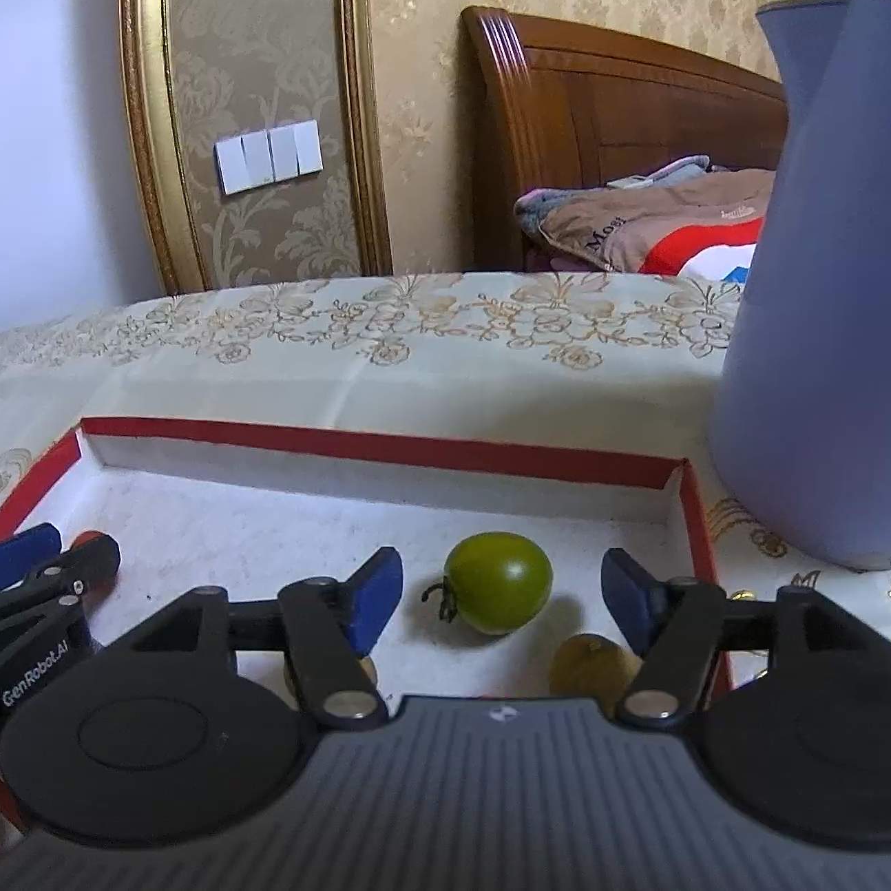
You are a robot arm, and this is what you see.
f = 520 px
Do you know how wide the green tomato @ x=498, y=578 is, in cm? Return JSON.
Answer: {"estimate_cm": 3}
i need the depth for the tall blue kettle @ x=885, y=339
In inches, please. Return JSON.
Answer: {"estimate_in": 6}
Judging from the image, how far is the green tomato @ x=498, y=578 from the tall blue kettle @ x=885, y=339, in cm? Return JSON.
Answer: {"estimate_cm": 16}
